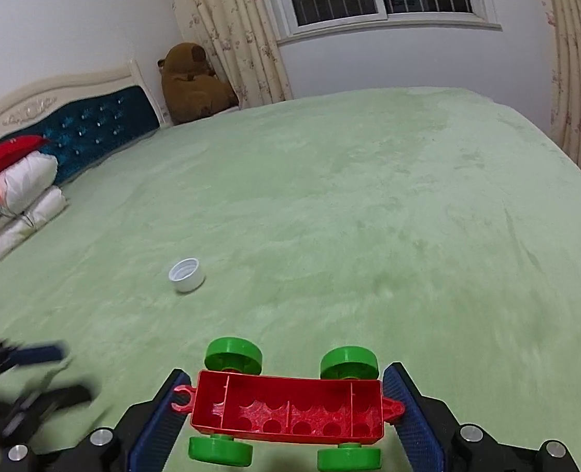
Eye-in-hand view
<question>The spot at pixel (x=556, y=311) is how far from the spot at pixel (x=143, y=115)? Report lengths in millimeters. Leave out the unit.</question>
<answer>2303</answer>
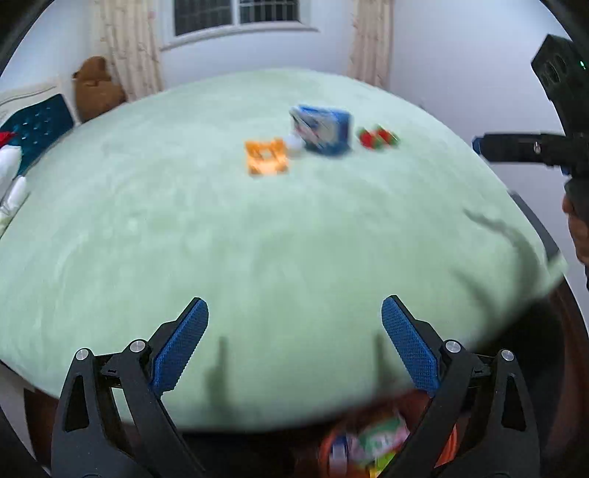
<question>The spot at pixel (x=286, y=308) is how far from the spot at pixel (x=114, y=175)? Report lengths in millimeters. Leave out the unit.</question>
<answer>399</answer>
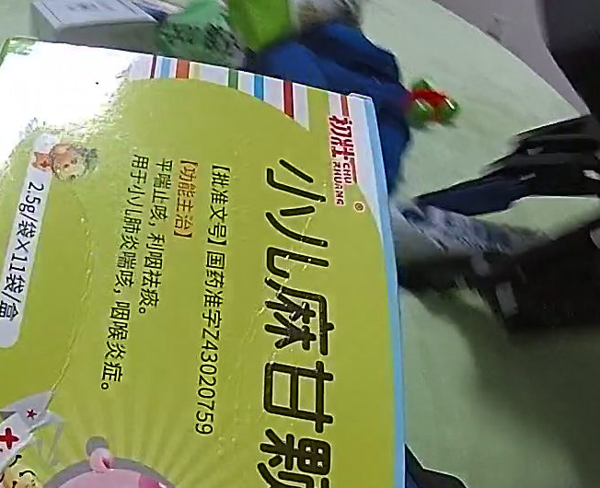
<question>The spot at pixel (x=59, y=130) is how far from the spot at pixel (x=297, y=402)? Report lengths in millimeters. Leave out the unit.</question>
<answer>64</answer>
